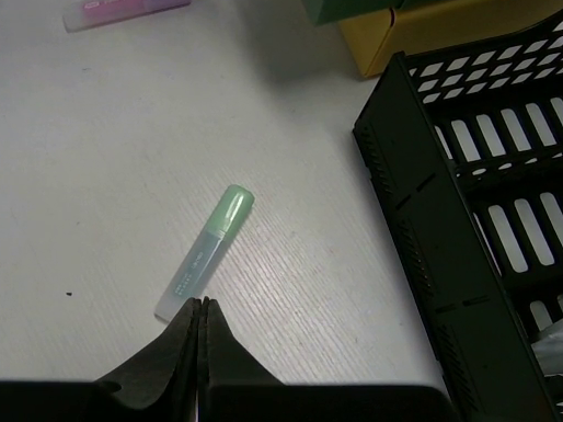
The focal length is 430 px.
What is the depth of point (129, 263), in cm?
33.9
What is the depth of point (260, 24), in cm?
39.6
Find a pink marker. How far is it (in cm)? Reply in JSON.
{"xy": [87, 19], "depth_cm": 38.9}
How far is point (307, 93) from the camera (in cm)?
37.9
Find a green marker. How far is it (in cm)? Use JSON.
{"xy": [231, 212], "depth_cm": 33.4}
